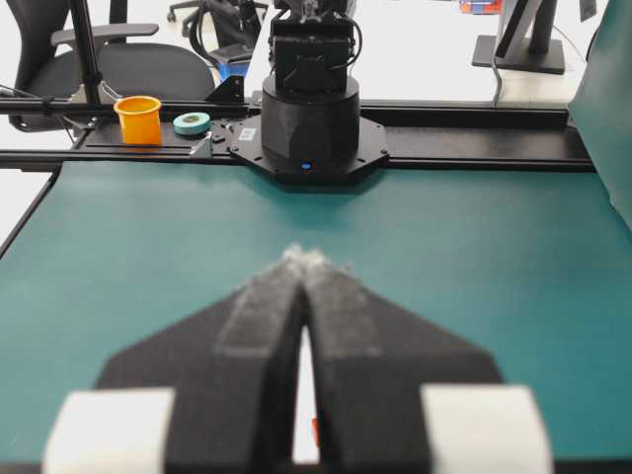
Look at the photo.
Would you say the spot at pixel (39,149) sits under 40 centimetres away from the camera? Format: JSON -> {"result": false}
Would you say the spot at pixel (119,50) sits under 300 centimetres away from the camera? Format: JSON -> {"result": true}
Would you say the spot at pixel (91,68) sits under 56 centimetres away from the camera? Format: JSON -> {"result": false}
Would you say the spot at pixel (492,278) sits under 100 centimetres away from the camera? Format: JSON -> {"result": true}
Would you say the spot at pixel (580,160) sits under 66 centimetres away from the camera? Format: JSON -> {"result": false}
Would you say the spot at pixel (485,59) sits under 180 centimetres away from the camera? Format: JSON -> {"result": true}
